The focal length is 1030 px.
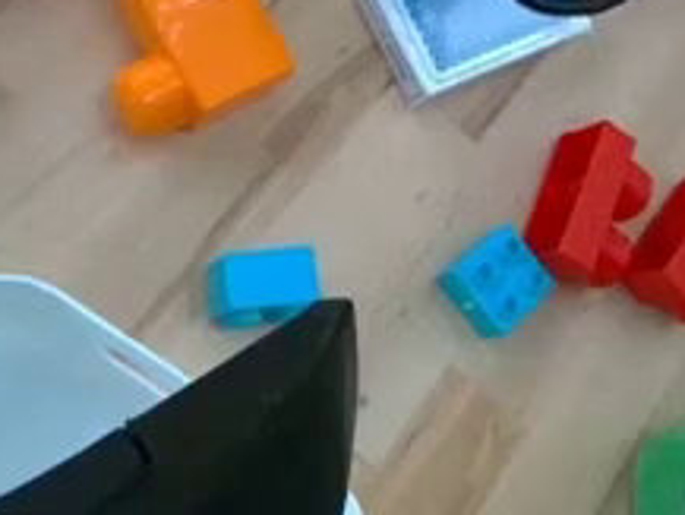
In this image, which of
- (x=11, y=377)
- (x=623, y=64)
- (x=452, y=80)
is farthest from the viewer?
(x=623, y=64)

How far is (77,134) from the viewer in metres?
0.374

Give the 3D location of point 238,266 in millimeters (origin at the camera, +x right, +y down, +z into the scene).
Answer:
(-33, 2, 353)

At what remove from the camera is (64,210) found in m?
0.369

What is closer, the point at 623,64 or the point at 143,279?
the point at 143,279

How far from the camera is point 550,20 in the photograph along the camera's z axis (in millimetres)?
426

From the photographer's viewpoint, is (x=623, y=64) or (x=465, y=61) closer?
(x=465, y=61)

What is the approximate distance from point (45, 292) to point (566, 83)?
253 millimetres

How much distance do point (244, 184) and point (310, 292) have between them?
0.183 ft

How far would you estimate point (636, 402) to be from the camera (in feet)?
1.408

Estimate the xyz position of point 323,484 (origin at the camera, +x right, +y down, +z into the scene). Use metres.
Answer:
(-0.001, 0.020, 0.094)

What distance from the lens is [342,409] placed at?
0.099 metres

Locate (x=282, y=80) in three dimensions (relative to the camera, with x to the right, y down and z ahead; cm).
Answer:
(-2.1, -6.5, 37.6)

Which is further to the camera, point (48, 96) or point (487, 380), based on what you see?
point (487, 380)

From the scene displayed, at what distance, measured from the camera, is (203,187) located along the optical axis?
0.385 metres

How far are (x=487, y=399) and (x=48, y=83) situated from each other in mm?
202

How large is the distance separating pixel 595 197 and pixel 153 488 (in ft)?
1.157

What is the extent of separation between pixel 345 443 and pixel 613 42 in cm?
39.2

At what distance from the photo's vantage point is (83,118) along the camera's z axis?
1.232ft

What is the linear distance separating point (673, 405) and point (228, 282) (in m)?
0.206

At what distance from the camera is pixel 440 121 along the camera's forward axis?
421 mm

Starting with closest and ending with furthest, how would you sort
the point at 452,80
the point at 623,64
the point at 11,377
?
the point at 11,377 < the point at 452,80 < the point at 623,64

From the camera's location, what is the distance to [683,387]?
43.8 cm
